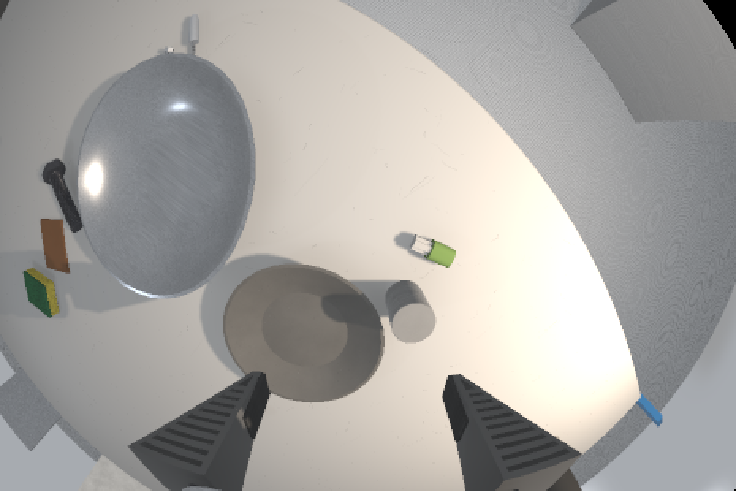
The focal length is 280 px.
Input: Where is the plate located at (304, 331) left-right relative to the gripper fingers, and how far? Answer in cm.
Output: left 4.9cm
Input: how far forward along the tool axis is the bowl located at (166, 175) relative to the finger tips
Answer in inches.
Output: about 5.1in
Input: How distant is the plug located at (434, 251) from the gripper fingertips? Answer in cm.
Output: about 13.5cm
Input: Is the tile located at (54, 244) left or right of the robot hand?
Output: left
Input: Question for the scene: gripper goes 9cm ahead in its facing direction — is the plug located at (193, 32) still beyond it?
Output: yes
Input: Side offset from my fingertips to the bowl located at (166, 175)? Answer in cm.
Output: left 17.4cm
